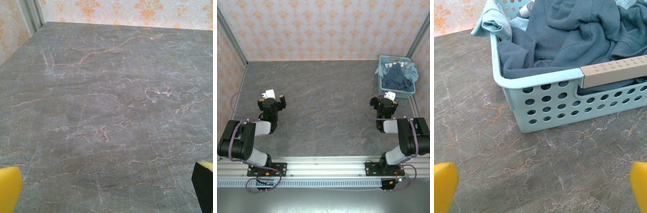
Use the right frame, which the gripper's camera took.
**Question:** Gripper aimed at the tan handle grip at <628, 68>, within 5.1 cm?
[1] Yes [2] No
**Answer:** 2

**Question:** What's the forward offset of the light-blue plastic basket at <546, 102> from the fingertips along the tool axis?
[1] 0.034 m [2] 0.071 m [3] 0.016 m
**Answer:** 2

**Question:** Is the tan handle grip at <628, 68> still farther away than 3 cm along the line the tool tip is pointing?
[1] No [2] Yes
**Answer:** 2

